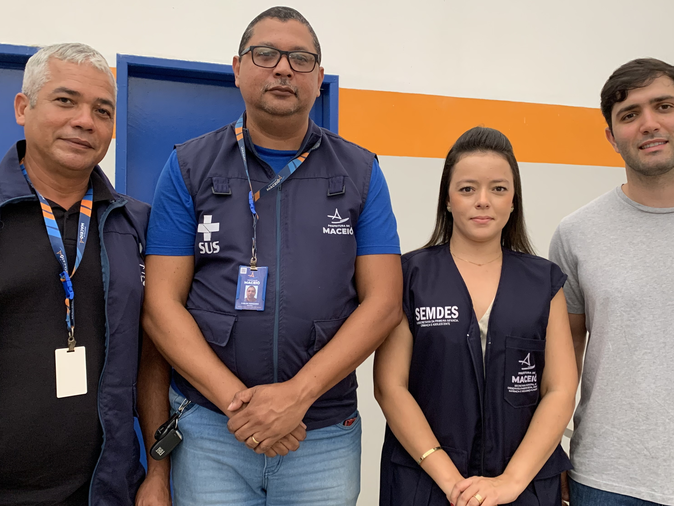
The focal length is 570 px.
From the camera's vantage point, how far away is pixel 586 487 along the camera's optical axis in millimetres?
1607

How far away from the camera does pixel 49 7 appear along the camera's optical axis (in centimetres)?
265

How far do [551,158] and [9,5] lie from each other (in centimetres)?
293

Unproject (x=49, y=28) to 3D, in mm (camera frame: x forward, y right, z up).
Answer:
(2656, -1336, 1047)

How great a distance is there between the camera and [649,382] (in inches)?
59.9

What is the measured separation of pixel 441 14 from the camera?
10.2ft

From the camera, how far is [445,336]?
153 centimetres

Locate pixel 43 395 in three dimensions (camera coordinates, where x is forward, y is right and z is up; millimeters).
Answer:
(1348, -683, -332)

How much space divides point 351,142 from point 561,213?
81.1 inches

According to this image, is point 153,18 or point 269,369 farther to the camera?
point 153,18

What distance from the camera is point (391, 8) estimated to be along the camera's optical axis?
3052mm

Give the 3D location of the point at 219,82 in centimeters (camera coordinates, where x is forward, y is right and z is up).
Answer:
(294, -61, 89)

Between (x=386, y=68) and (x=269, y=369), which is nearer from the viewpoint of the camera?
(x=269, y=369)

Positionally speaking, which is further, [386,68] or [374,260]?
[386,68]

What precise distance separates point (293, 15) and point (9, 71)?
6.00ft

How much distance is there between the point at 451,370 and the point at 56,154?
1.15 meters

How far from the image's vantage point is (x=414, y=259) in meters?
1.67

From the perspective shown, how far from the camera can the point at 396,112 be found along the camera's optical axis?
3.08 m

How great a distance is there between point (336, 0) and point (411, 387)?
2.22 m

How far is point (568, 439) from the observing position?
3389 millimetres

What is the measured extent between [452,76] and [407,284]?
192cm
